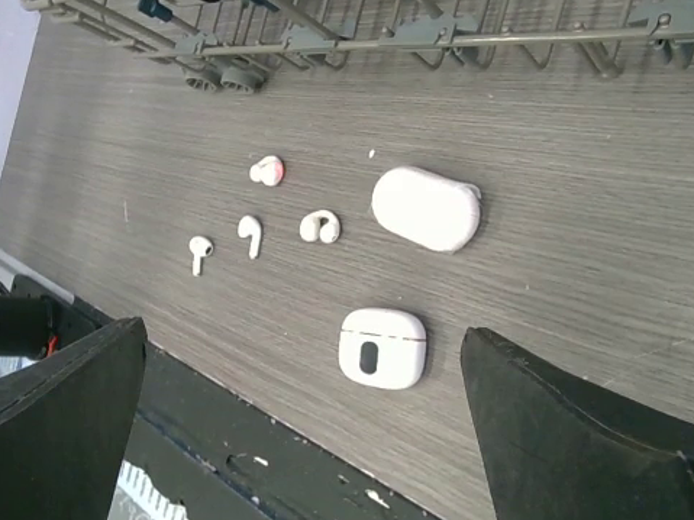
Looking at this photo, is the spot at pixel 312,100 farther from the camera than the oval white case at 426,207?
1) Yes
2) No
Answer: 1
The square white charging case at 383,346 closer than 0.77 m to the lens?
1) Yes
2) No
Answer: 1
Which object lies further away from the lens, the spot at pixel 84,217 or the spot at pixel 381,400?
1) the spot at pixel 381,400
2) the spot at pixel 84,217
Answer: 2
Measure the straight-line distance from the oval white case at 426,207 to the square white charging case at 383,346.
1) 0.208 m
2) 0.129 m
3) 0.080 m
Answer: 3
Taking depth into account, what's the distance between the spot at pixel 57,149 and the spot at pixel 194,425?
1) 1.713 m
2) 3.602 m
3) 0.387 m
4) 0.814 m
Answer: 3
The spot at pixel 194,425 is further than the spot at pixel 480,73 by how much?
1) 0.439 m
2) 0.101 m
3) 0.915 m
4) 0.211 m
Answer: 2
